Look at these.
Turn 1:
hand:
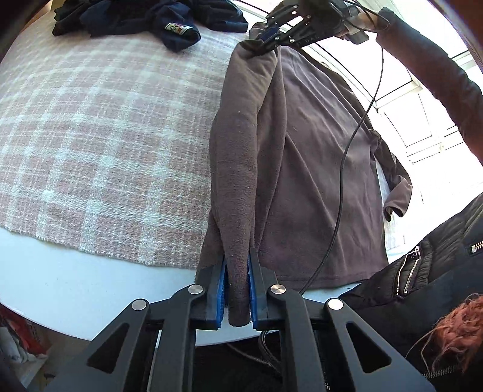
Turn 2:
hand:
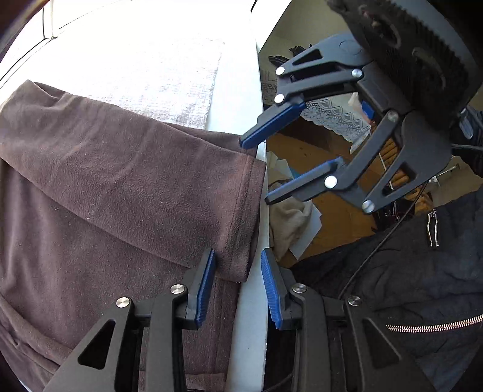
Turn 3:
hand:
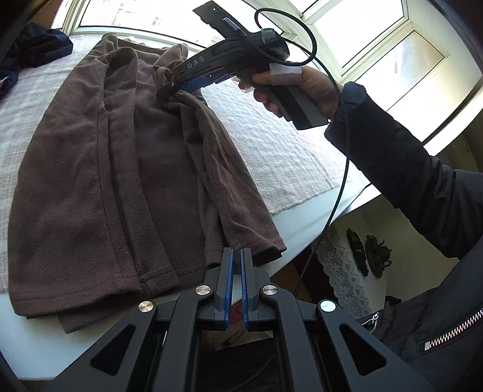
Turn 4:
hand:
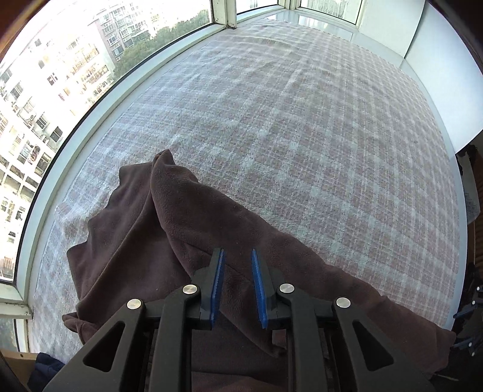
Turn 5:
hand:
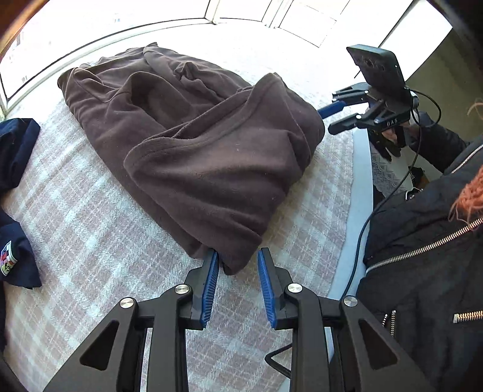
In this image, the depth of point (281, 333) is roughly 13 cm.
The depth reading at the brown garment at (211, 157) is 13 cm.
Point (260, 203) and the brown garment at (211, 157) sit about 5 cm from each other.
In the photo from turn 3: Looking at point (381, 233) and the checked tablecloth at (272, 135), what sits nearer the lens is the checked tablecloth at (272, 135).
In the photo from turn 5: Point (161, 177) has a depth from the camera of 11 cm.
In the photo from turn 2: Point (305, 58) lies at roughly 11 cm from the camera.
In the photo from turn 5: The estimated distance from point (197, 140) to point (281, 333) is 18 cm.
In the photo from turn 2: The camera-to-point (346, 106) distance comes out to 64 cm.
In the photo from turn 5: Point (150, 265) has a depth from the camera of 12 cm.
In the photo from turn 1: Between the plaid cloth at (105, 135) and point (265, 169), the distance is 15 cm.
